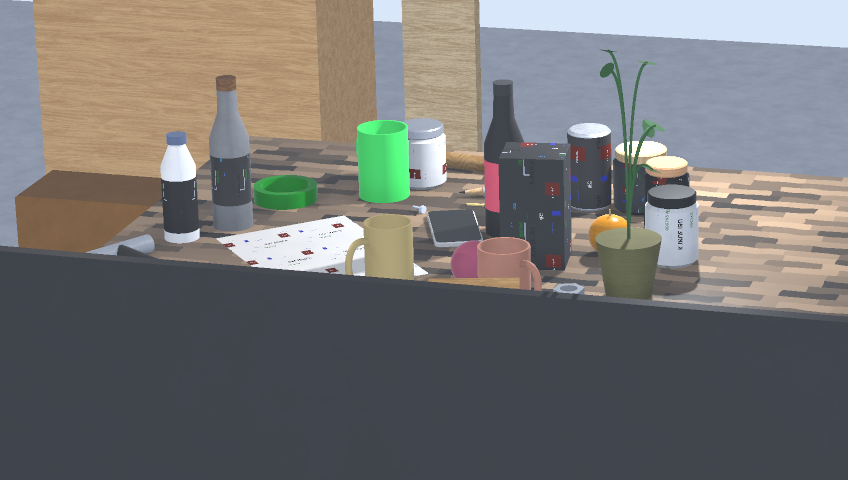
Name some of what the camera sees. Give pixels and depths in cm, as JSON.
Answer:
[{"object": "bottle", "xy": [179, 191], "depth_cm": 438.6}, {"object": "phone", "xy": [453, 227], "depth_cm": 442.1}]

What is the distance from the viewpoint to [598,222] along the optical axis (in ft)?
14.071

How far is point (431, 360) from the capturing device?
150.05 inches

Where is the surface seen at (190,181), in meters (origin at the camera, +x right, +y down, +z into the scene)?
(-0.344, -0.086, 4.389)

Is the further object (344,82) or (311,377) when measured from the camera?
(344,82)

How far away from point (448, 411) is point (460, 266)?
38.5 cm

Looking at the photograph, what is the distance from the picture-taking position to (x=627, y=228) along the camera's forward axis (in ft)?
13.518

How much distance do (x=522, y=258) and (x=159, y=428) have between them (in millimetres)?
548

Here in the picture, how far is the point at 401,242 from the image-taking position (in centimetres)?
410.6

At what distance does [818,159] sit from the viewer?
774.7cm

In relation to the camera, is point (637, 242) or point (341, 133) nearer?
point (637, 242)

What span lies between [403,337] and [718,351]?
41.2 centimetres

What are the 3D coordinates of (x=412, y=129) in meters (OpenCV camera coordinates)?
(-0.018, -0.171, 4.593)

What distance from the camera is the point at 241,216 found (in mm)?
4453

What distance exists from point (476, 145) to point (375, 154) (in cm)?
298.5

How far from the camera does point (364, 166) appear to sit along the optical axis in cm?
455.7

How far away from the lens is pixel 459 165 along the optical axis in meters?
4.698

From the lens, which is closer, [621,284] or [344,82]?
[621,284]
